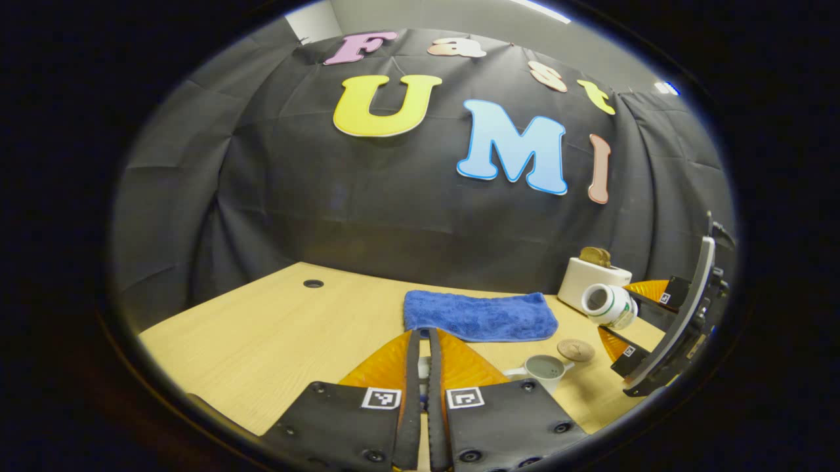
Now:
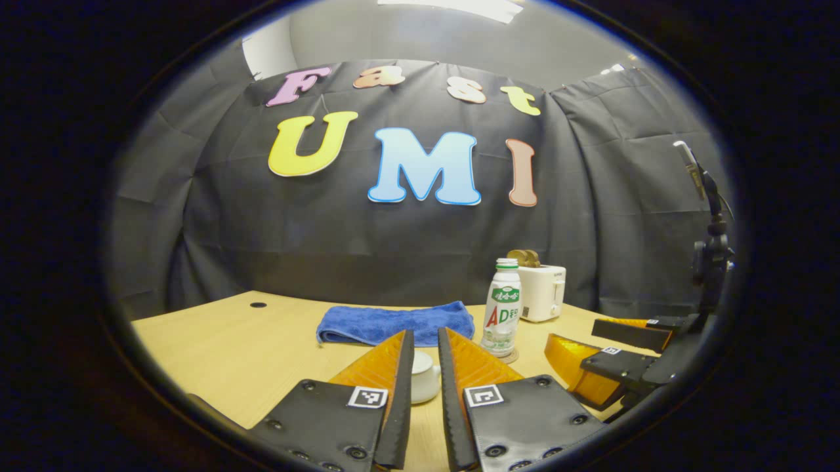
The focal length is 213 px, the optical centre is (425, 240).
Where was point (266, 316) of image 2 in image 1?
[325, 301]
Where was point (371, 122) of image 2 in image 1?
[455, 91]
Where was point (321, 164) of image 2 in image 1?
[403, 127]
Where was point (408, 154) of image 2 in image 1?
[500, 130]
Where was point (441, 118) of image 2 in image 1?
[529, 100]
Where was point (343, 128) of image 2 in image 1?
[426, 91]
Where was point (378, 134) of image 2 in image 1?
[467, 104]
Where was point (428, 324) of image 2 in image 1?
[519, 318]
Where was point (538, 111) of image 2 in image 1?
[613, 111]
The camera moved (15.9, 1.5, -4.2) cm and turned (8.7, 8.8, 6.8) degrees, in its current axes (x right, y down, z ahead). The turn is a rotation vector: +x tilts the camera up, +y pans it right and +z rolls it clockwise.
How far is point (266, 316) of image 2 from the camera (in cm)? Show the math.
In image 1: (325, 301)
Lens distortion: too large to triangulate
Depth ≈ 40.2 cm
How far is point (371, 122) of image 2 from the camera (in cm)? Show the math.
In image 1: (455, 91)
Lens distortion: too large to triangulate
Depth ≈ 66.9 cm
